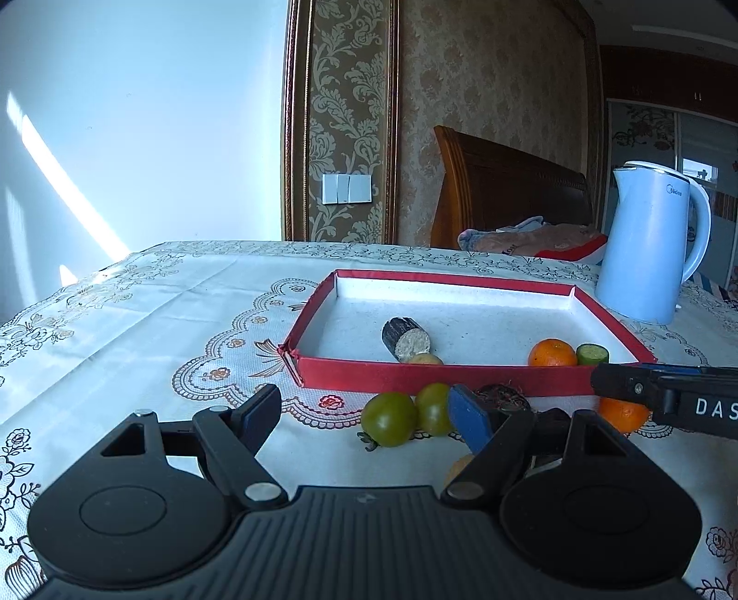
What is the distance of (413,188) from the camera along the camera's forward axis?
1.229 m

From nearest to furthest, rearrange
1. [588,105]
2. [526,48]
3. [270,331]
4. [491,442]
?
[491,442] → [270,331] → [526,48] → [588,105]

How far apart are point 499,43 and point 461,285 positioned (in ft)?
5.478

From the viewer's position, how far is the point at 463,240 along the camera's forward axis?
3.937 ft

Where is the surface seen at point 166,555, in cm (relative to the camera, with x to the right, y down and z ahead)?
(-3.2, 4.0, 3.8)

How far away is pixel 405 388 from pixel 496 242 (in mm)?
1044

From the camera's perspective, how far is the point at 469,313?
38.1 cm

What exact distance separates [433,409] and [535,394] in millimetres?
97

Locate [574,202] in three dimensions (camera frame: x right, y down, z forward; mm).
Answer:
(1449, -724, 2008)

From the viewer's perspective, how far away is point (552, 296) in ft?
1.297

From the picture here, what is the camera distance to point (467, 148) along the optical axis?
1.240m

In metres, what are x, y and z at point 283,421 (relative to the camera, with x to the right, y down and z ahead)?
(-0.055, 0.077, 0.219)

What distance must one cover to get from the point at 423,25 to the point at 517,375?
4.545 ft

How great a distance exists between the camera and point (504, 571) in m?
0.037

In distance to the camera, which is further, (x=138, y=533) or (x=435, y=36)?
(x=435, y=36)

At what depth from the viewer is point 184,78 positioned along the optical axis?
0.665 meters

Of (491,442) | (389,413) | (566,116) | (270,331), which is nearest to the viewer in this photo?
(491,442)

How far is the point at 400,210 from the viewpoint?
122.2cm

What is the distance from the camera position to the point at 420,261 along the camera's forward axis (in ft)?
1.933

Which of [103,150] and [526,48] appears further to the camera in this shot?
[526,48]

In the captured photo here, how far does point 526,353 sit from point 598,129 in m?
3.176

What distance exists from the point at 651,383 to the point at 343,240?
0.995 metres
